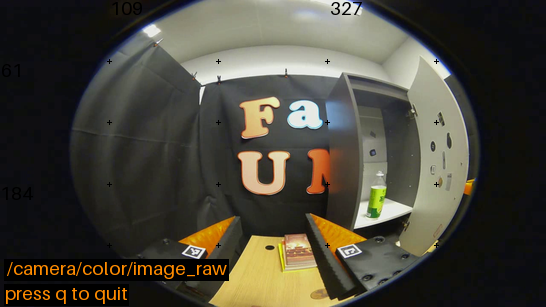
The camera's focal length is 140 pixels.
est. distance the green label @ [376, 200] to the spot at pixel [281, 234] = 28.2 inches
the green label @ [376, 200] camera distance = 13.8 inches
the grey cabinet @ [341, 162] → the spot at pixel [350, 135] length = 5.9 inches
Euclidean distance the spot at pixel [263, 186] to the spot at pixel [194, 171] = 17.5 inches
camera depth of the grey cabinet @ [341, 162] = 19.7 inches
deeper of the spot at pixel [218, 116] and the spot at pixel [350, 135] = the spot at pixel [218, 116]
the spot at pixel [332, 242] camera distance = 3.1 inches
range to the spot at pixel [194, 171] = 29.0 inches
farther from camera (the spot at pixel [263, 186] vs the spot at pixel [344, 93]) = the spot at pixel [263, 186]
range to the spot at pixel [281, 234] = 31.9 inches
